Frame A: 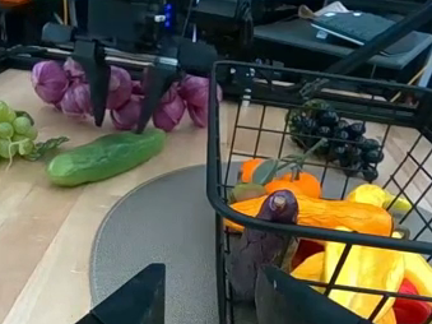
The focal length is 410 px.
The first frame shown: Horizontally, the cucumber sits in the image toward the left.
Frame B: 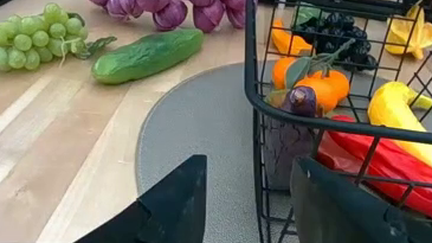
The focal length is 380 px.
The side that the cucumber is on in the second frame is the left.
